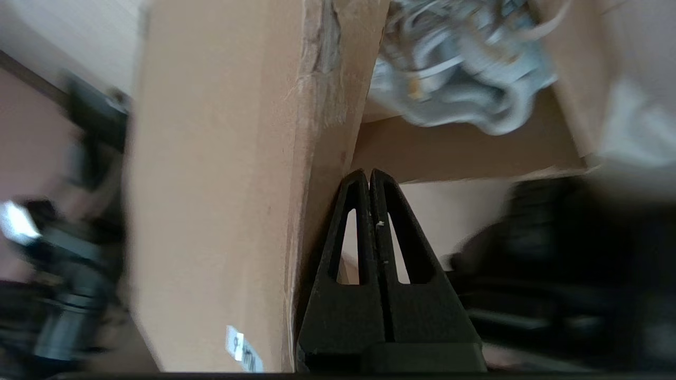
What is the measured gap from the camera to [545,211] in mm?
392

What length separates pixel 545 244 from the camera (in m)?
0.373

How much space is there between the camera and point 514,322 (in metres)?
0.320

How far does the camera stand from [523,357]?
307 mm

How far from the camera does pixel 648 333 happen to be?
278 millimetres

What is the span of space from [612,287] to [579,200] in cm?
11.5

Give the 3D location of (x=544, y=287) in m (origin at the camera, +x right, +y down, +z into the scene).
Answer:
(0.205, 0.096, 0.337)

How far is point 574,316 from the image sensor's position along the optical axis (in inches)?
12.35

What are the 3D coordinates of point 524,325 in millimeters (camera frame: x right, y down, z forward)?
(176, 127, 320)

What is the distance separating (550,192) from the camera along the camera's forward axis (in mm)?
402

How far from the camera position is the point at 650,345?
10.70 inches

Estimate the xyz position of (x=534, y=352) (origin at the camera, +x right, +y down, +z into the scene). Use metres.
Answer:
(0.178, 0.146, 0.305)

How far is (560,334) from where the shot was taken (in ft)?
1.010
